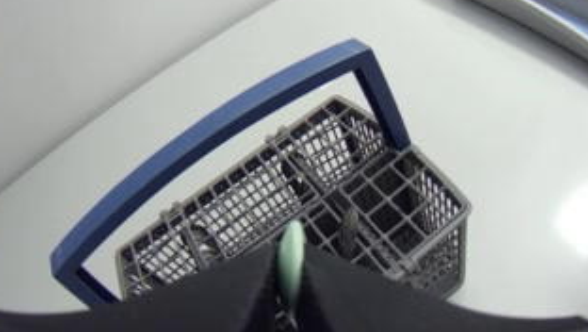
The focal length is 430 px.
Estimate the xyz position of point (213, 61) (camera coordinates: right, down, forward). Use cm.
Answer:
(-12.8, -16.6, 65.9)

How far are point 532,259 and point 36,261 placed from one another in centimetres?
60.2

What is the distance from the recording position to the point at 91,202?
55.0 cm

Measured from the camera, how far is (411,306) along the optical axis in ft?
0.196

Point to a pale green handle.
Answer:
(291, 255)

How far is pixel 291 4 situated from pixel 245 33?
0.092 m

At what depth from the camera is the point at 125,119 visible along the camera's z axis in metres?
0.645

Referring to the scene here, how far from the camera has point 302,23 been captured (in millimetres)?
637

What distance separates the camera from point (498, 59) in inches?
17.93

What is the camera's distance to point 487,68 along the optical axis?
0.453m

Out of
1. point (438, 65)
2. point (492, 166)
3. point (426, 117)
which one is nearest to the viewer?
point (492, 166)

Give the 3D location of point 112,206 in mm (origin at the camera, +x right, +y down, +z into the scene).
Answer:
(-88, 21, 195)

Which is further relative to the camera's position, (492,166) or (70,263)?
(492,166)

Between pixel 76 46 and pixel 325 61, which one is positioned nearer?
pixel 325 61

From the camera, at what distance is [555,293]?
28.6cm

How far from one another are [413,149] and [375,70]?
71 millimetres

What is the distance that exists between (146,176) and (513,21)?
0.498 metres

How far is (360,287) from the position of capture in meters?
0.072
